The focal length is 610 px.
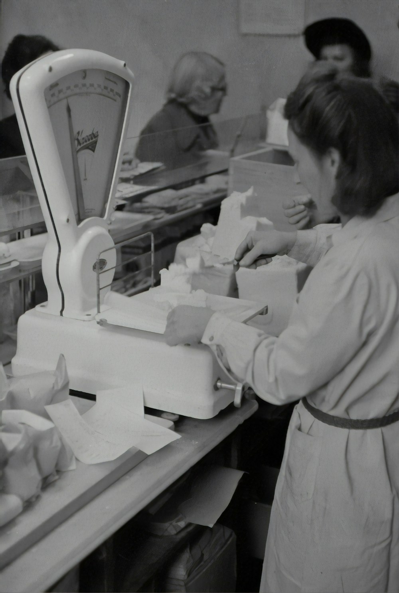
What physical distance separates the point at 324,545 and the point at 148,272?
1199mm

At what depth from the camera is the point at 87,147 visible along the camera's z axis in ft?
4.30

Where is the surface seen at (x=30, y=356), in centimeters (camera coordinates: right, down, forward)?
(-38, 13, 137)

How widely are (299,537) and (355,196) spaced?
2.02ft

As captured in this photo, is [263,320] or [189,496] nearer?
[189,496]

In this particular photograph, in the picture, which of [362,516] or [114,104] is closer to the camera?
[362,516]

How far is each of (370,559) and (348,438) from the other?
0.72ft

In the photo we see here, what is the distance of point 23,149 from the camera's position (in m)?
1.78

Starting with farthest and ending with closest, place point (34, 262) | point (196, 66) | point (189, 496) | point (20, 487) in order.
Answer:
point (196, 66), point (34, 262), point (189, 496), point (20, 487)

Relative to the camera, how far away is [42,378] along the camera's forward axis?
1.17 meters

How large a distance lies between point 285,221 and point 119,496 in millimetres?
1197

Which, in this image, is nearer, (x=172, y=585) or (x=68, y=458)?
(x=68, y=458)

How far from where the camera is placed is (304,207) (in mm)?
1633

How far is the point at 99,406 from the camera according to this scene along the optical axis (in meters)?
1.23

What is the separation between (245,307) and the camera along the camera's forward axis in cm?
133

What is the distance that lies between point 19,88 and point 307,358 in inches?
28.4

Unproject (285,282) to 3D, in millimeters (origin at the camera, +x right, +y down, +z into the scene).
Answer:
(228, -37, 1626)

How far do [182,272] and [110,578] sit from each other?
734mm

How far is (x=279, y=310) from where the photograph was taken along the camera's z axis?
1.63m

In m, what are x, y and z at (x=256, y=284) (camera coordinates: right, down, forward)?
(0.15, -0.03, 1.64)

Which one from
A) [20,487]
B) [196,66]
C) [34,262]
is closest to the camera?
[20,487]

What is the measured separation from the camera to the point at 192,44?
1.85 meters

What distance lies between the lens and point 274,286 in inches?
64.3
